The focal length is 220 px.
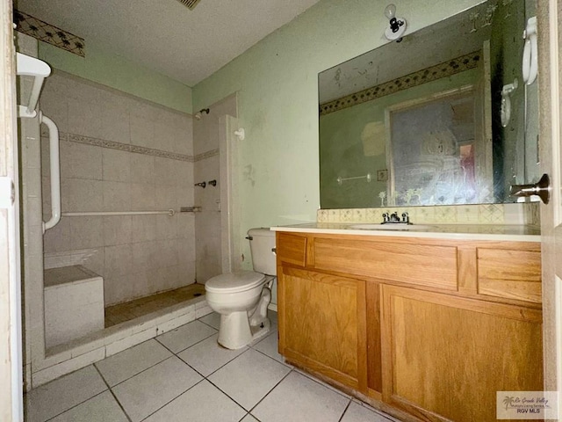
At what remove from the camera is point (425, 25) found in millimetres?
1235

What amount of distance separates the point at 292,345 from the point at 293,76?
1.88 meters

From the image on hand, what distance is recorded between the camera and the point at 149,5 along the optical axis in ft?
5.35

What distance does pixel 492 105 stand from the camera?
42.4 inches

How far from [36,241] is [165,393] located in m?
1.08

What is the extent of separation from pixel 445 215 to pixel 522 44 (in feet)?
2.54

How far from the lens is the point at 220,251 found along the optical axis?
240 centimetres

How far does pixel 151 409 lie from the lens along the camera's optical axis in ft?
3.37

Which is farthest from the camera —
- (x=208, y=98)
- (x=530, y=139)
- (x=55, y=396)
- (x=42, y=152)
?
(x=208, y=98)

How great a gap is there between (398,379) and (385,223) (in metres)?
0.69

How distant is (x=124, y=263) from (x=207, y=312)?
3.17ft

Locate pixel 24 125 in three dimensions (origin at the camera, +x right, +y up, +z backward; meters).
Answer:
(-1.39, 0.46, -1.21)

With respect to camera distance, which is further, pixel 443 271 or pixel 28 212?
pixel 28 212

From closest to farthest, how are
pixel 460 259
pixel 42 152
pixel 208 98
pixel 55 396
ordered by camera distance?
pixel 460 259
pixel 55 396
pixel 42 152
pixel 208 98

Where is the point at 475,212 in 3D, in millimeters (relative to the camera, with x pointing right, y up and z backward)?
(956, -6, -1096)

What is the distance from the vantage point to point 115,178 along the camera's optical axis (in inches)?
84.0

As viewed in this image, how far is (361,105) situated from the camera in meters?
1.49

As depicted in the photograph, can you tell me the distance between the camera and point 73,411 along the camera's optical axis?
1032 millimetres

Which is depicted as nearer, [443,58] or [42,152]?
[443,58]

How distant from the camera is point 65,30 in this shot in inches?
72.7

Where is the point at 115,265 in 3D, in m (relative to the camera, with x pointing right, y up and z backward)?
(-1.56, -0.51, -2.11)

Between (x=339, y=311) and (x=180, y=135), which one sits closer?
(x=339, y=311)

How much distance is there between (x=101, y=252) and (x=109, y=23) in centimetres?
191
